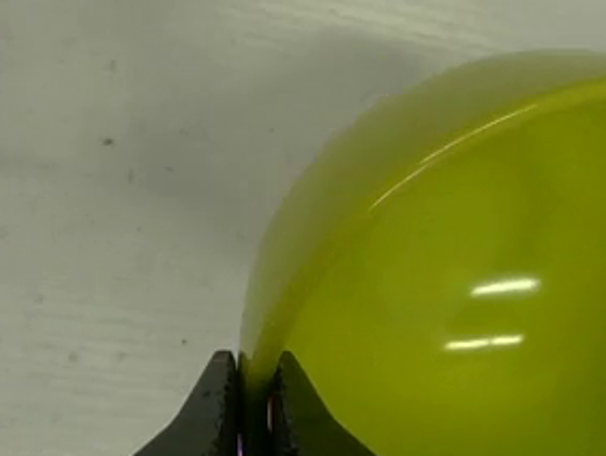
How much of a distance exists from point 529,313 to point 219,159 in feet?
0.305

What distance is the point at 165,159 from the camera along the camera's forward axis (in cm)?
22.8

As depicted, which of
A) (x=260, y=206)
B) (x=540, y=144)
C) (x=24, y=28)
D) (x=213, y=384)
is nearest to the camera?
(x=213, y=384)

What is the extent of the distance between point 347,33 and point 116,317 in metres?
0.101

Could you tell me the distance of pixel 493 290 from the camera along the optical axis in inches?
7.22

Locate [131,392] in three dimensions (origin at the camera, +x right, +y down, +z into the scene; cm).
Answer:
(-5.0, 4.8, 24.2)

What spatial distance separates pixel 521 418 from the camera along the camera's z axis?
0.179 meters

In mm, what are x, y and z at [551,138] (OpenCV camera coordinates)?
(49, -18, 169)

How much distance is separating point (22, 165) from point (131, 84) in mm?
36

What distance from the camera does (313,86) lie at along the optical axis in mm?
229

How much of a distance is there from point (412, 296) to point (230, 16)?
91 mm

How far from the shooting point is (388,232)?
17.3 cm

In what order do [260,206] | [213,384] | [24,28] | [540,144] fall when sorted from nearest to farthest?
[213,384]
[540,144]
[24,28]
[260,206]

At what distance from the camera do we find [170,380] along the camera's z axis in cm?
24.3

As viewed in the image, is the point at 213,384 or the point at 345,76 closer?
the point at 213,384

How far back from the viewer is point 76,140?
0.730 feet

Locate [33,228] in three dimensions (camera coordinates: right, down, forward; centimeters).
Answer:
(-7.4, 0.0, 22.7)

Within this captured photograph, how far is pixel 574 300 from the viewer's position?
181 mm

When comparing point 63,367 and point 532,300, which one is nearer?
point 532,300

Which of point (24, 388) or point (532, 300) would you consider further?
point (24, 388)

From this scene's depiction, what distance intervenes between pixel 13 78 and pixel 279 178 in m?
0.075

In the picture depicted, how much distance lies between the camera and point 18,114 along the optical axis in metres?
0.219

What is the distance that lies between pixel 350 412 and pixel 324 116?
90 mm
